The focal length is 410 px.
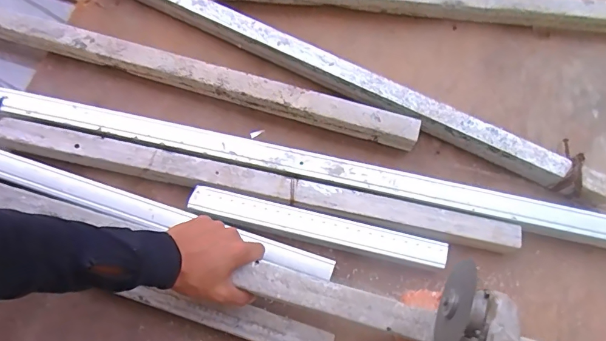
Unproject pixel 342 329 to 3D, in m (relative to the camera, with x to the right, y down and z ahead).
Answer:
(0.052, 0.211, 0.530)

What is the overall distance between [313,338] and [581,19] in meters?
0.654

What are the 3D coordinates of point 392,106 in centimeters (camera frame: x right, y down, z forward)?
(13.0, -9.0, 60.7)

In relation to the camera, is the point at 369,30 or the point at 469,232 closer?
the point at 469,232

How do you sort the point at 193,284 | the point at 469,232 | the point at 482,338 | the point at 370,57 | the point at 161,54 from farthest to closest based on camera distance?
the point at 370,57, the point at 161,54, the point at 469,232, the point at 193,284, the point at 482,338

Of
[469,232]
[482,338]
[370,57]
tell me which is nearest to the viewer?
[482,338]

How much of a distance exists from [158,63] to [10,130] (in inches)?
8.72

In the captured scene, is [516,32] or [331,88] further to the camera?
[516,32]

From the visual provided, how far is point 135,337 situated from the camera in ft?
1.720

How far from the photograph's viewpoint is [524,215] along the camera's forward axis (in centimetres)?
55.2

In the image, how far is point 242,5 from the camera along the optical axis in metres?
0.706

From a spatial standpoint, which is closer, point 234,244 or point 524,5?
point 234,244

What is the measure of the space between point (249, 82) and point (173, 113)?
146 mm

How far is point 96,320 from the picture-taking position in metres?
0.527

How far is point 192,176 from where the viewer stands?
56.4cm

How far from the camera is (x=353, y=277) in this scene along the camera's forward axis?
56.0cm

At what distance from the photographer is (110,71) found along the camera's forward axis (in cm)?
65.5

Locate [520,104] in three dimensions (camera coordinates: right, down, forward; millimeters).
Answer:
(344, -102, 660)

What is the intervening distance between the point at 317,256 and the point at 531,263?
30.2cm

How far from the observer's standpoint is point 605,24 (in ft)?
2.272

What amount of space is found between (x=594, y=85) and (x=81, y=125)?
783 mm

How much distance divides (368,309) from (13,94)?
0.576 meters

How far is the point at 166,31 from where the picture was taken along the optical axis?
0.703 m
